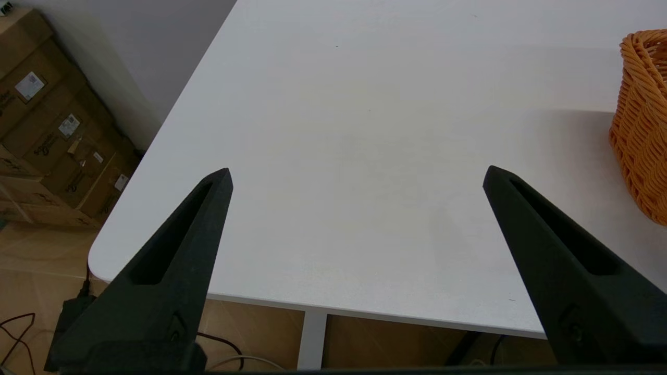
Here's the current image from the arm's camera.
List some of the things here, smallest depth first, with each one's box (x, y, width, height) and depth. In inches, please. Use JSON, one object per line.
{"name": "orange wicker basket", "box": [609, 30, 58, 195], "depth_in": 11.6}
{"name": "brown cardboard box", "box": [0, 39, 75, 95], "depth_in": 31.0}
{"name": "brown cardboard box", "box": [0, 69, 85, 107], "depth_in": 31.4}
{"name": "brown cardboard box", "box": [0, 155, 95, 53], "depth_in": 37.2}
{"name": "black power adapter", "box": [44, 276, 52, 96], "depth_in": 37.7}
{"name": "brown cardboard box", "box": [0, 86, 121, 93], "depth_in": 38.0}
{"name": "brown cardboard box", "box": [0, 201, 100, 27], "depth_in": 40.6}
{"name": "brown cardboard box", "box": [79, 153, 55, 71], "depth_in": 42.3}

